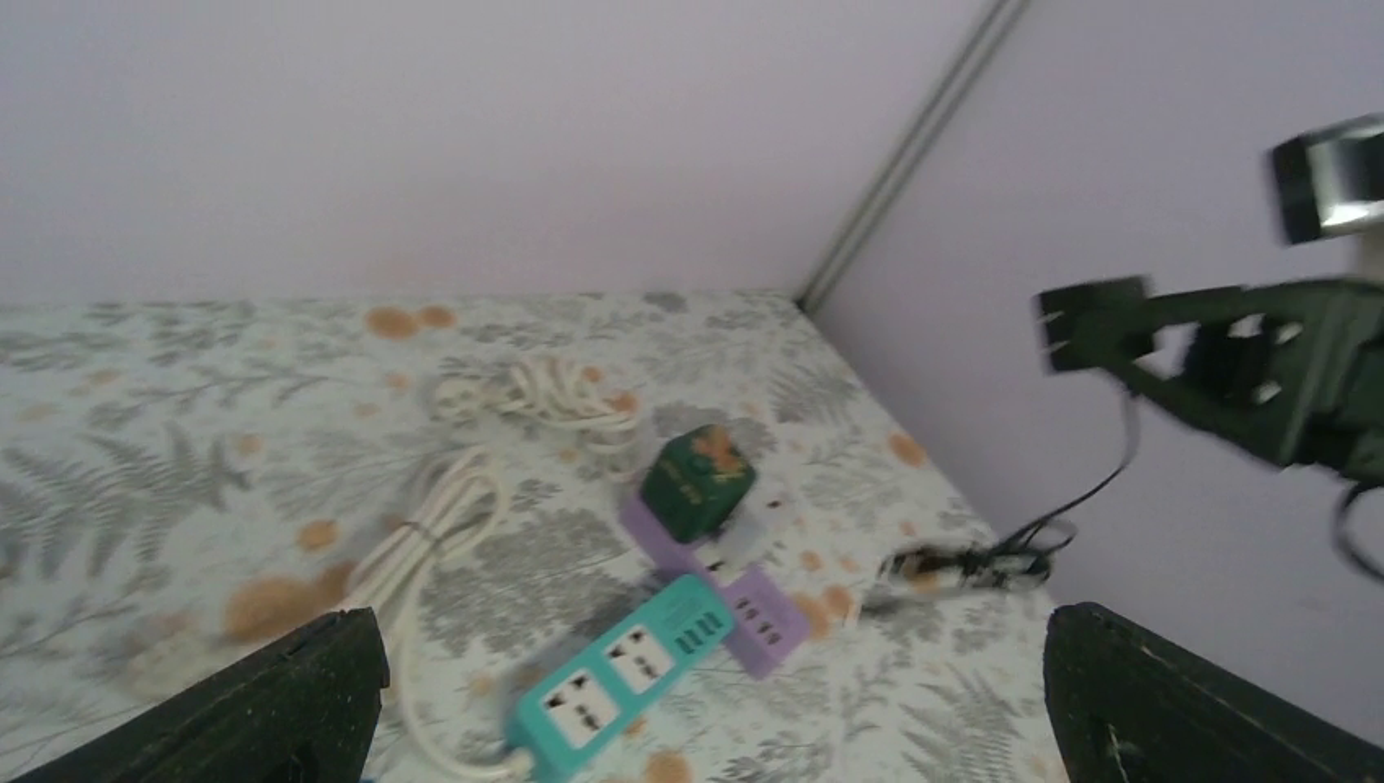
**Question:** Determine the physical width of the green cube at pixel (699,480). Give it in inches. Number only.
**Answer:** 3

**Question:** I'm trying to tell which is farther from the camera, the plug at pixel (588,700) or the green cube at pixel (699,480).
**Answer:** green cube

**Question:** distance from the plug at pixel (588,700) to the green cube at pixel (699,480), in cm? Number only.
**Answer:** 15

